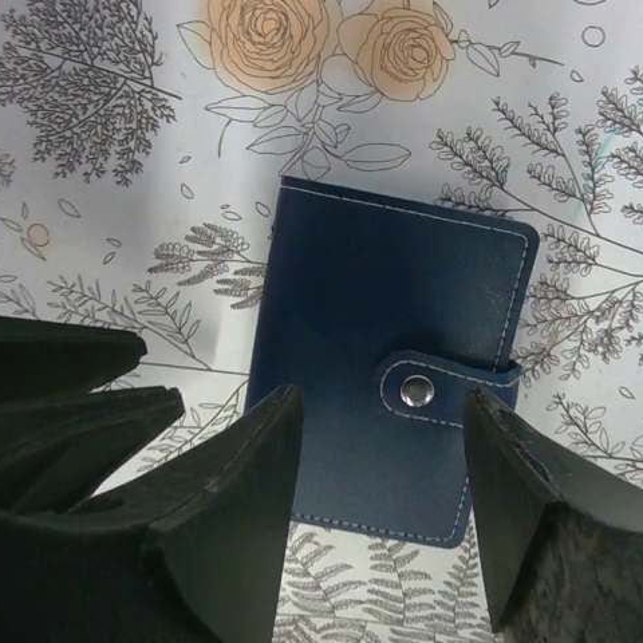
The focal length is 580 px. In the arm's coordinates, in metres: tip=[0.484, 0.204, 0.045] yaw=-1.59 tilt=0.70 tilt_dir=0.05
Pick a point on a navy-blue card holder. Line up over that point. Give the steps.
Navy-blue card holder: pixel (374, 308)
Going straight down, the gripper lands at: (385, 381)
Error right in the image ≈ -0.003 m
Error up in the image ≈ 0.021 m
Image right, in the arm's axes = (cos(yaw), sin(yaw)) = (cos(-1.59), sin(-1.59)) = (-0.019, -1.000)
Image up, in the arm's axes = (-sin(yaw), cos(yaw)) = (1.000, -0.019)
Move = error right × image right + error up × image up = -0.003 × (-0.019, -1.000) + 0.021 × (1.000, -0.019) = (0.021, 0.003) m
Target = tip + move = (0.484, 0.204) + (0.021, 0.003) = (0.505, 0.207) m
Length of the move = √(0.021² + 0.003²) = 0.021 m
Lined up before the move (within 0.02 m)? 0.021 ≥ 0.02, so no
